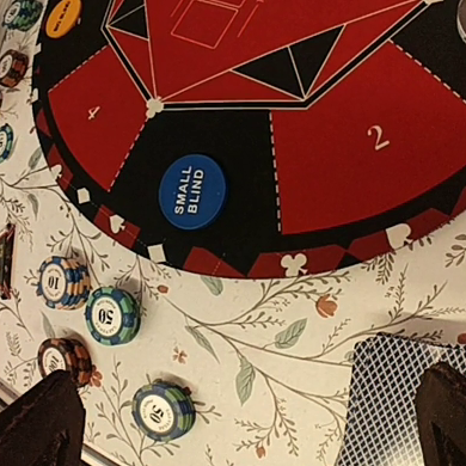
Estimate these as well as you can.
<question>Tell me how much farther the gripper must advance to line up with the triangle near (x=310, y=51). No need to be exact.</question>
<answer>0.20 m</answer>
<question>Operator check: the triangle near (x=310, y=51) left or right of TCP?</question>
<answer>right</answer>
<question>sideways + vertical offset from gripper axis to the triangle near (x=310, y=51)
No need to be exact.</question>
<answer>right: 0.04 m; up: 0.06 m</answer>
